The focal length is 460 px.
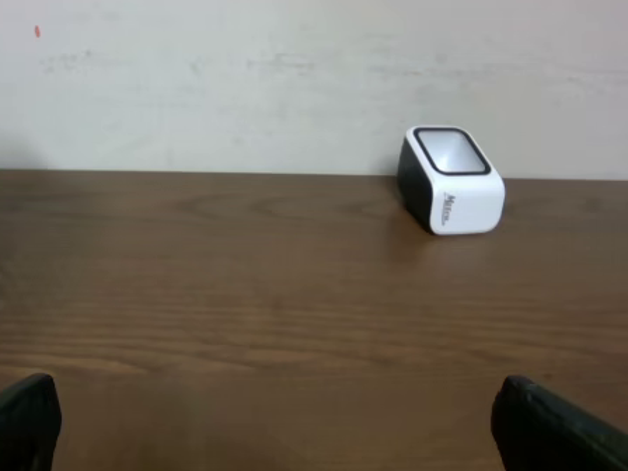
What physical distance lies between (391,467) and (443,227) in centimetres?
29.6

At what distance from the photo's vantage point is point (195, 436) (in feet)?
0.898

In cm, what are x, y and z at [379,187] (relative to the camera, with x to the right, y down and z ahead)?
(8.6, -6.5, 62.3)

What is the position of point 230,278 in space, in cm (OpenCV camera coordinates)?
(-7.7, 3.9, 41.5)

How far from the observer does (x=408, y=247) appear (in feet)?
1.623

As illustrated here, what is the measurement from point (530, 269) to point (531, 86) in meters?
0.282

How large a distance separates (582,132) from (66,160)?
2.342 feet

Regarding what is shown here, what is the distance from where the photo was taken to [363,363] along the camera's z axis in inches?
13.47

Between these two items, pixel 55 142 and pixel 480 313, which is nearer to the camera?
pixel 480 313

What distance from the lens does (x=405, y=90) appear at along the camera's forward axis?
60.2 cm

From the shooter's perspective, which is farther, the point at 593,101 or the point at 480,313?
the point at 593,101

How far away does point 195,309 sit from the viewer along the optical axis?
0.374 metres

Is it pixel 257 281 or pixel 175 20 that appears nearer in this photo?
pixel 257 281

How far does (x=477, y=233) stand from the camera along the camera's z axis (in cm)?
53.5

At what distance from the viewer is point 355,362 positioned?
1.124 ft

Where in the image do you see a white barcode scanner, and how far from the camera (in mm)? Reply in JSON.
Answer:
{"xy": [450, 181], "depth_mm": 495}

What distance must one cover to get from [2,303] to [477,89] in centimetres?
59.2

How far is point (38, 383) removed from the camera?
8.4 centimetres
